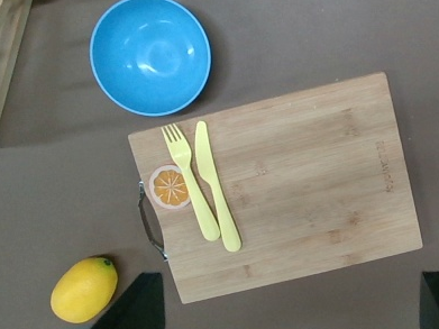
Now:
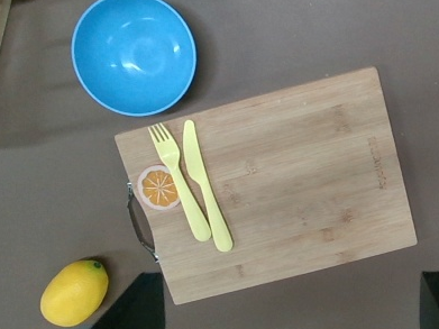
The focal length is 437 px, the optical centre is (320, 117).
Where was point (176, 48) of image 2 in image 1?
[191, 51]
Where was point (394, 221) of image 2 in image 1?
[400, 224]
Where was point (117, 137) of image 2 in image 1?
[130, 136]
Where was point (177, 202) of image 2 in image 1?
[188, 202]
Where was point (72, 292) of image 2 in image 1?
[82, 289]
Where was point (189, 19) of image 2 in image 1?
[204, 22]
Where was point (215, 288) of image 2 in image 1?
[222, 287]
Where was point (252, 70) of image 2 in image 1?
[263, 73]
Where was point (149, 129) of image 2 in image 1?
[162, 129]
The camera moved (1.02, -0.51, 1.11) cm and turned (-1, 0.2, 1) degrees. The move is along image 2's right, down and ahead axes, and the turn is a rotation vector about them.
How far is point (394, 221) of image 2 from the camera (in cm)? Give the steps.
In image 1: (400, 224)
Lens distortion: small
Corrected for the turn = (400, 224) rotated by (1, -0.2, -1) degrees = (400, 214)
Parallax in y = 214 - 221 = -7 px, too small to triangulate
Depth ≈ 55.2 cm
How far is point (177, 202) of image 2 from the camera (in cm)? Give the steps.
In image 1: (188, 202)
Lens distortion: small
Corrected for the turn = (188, 202) rotated by (1, -0.2, -1) degrees = (188, 196)
Parallax in x = 188 - 177 = 11 px
Pixels from centre = 188 - 320 = -132 px
Depth = (focal length · move right - pixels from centre · move ahead) / parallax = (437 · 1.02 - (-132) · 1.11) / 11 = (445.74 - (-146.52)) / 11 = 592.26 / 11 = 53.8 cm
